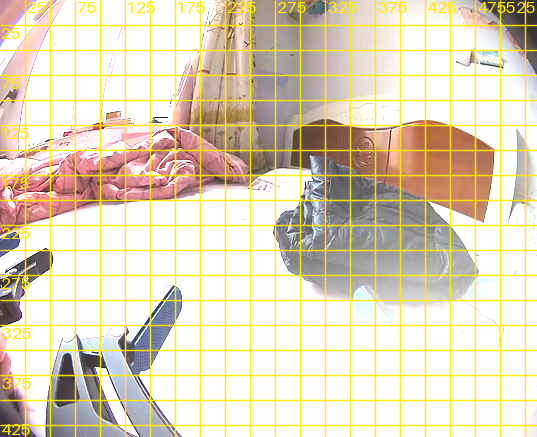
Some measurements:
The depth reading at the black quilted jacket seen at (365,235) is 20 cm.
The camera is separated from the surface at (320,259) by 22 cm.
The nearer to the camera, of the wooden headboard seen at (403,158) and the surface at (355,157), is the wooden headboard seen at (403,158).
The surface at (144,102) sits 108 cm from the camera.
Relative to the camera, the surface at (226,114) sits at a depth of 113 cm.
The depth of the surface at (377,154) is 81 cm.
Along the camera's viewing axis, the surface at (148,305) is 20 cm out.
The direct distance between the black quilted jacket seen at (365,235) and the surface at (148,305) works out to 25 cm.
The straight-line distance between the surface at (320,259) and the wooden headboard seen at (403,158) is 77 cm.
